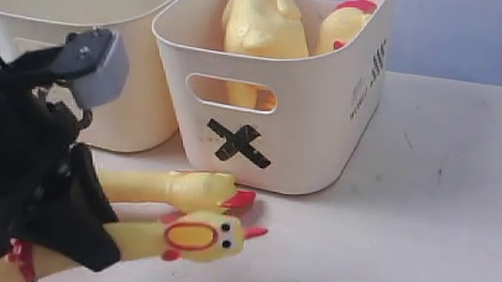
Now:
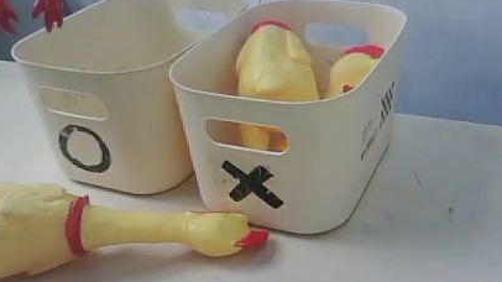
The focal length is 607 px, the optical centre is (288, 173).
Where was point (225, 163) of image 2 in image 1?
[211, 122]
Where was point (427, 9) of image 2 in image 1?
out of view
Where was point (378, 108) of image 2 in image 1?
[370, 66]
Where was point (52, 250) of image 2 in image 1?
hidden
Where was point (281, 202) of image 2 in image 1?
[268, 162]
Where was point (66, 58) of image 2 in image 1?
[43, 9]
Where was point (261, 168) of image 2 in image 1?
[248, 127]
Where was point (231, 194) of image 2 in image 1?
[217, 154]
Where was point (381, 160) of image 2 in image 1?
[371, 119]
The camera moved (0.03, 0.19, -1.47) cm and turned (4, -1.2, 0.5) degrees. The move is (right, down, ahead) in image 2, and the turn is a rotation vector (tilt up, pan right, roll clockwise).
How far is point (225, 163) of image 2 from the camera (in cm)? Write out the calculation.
Same point in image 1: (211, 122)
Lens distortion: small
With the camera's turn undone = (211, 122) rotated by (-4, 1.2, -0.5) degrees = (224, 165)
Shift in y = 165 - 163 = 2 px, too small to triangulate
Depth ~ 53.6 cm
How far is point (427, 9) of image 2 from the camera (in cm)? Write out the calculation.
Same point in image 1: out of view, so can't triangulate
Depth ~ 78.9 cm
